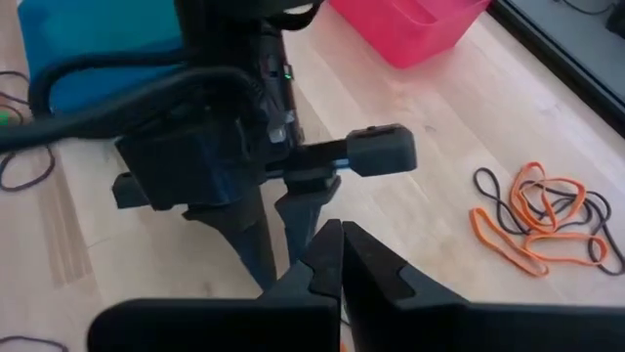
in-plane offset from the gripper's centerline to the red basket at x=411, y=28 = right 3.4 inches / up 3.3 inches
the red basket forward offset from the gripper tips along the gripper's pointing direction = 10.0 inches
